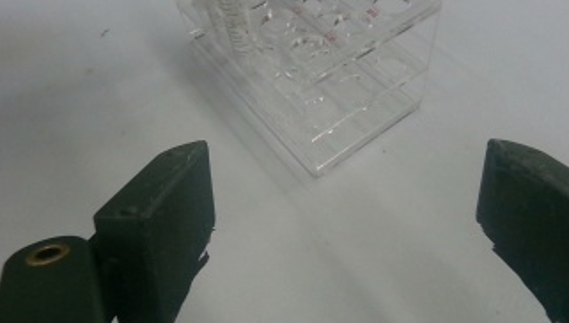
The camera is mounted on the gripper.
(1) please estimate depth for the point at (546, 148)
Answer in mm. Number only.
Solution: 200
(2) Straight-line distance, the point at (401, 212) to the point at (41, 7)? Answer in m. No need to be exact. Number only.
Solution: 0.33
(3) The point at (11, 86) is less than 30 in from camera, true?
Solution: yes
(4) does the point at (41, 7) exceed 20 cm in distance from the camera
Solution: yes
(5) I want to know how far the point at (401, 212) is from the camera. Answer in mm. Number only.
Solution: 193
